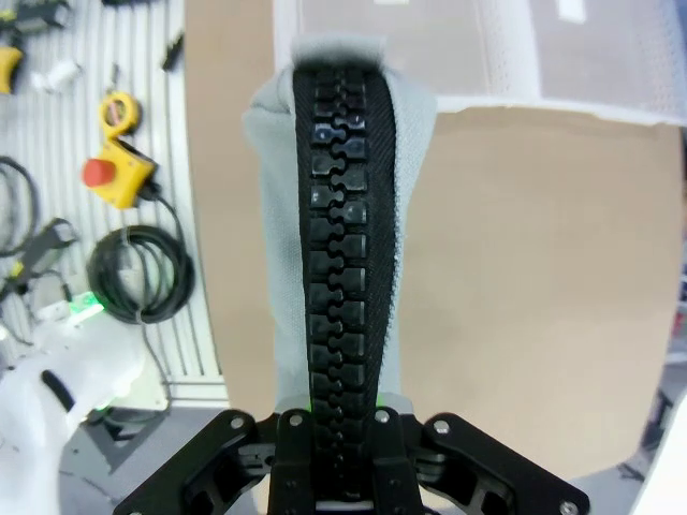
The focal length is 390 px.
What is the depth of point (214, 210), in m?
0.381
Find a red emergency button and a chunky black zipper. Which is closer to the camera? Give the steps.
Red emergency button: pixel (99, 171), depth ≈ 40.8 cm
Chunky black zipper: pixel (345, 109), depth ≈ 8.6 cm
Comparison: 8.6 < 40.8
Closer: chunky black zipper
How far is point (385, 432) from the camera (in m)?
0.096
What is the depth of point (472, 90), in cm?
34.6
